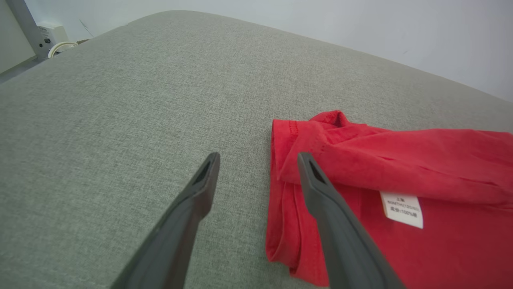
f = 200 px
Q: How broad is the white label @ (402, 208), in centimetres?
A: I'd put it at 1.7cm.
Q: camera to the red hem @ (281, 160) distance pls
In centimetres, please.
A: 13.2cm, roughly.
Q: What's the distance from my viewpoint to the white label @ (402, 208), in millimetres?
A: The camera is 115mm from the white label @ (402, 208).
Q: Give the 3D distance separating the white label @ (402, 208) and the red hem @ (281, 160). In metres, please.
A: I'd say 0.079m.
